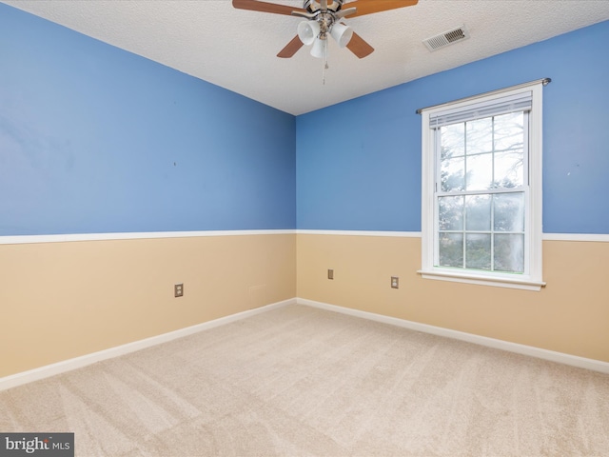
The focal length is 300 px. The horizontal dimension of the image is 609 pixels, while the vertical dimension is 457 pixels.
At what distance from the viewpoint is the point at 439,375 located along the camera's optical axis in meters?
2.15

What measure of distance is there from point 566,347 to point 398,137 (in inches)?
92.9

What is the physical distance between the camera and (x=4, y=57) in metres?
1.99

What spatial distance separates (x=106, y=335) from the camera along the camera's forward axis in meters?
2.44

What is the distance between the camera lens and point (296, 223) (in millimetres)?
4195

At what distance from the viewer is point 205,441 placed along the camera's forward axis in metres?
1.50

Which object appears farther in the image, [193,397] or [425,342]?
[425,342]

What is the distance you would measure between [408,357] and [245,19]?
2.89 m

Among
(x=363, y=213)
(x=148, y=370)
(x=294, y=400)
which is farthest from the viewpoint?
(x=363, y=213)

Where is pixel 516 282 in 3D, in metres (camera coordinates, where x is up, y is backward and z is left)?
(-0.46, -2.53, -1.80)

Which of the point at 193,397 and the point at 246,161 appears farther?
the point at 246,161

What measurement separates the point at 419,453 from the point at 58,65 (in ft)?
11.1

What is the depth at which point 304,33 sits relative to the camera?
186 centimetres

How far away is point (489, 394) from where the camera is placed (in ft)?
6.27

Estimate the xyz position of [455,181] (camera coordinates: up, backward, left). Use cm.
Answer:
(47, -296, -151)

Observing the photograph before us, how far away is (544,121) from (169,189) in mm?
3317

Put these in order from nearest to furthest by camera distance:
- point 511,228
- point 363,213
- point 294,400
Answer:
point 294,400 → point 511,228 → point 363,213

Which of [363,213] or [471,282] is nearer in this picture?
[471,282]

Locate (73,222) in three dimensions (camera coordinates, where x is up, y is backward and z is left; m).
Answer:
(0.05, -2.28, 1.77)

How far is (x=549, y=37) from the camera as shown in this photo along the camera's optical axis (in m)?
2.37

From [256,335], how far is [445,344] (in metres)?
1.78

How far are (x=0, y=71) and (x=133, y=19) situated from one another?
0.94 m

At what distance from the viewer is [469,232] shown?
2.88 meters
